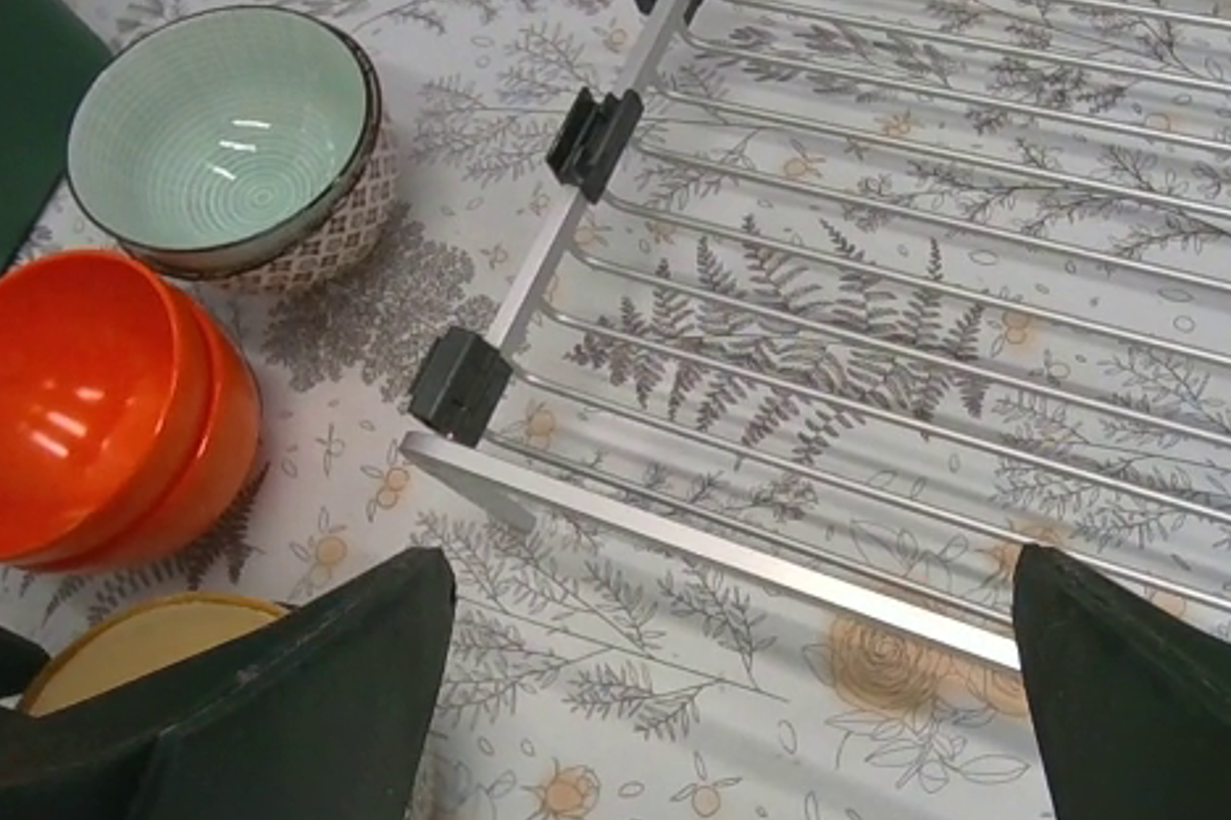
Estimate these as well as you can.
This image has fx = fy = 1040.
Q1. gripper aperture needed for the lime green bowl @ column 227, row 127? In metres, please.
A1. approximately 0.110 m

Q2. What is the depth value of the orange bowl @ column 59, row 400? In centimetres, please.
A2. approximately 37.6 cm

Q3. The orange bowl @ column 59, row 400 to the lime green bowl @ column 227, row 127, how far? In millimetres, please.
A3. approximately 121 mm

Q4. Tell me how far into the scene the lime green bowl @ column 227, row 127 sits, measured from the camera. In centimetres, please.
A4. approximately 40.0 cm

